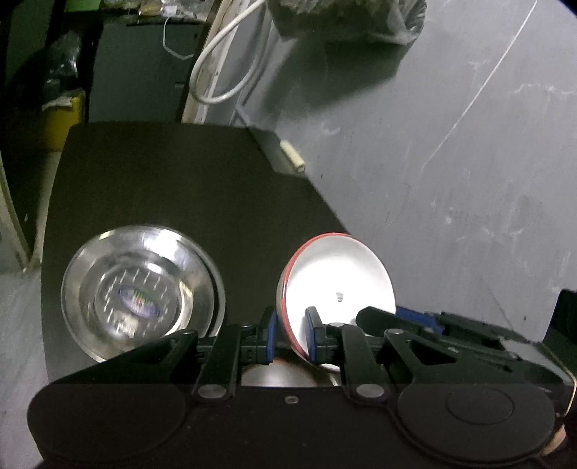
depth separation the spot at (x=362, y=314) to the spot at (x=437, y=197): 0.176 metres
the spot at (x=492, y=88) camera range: 0.239 metres
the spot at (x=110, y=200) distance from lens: 0.307 metres
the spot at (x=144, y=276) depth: 0.257 metres
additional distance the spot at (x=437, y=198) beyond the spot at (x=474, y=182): 0.051 metres
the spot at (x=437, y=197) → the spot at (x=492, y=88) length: 0.190 metres
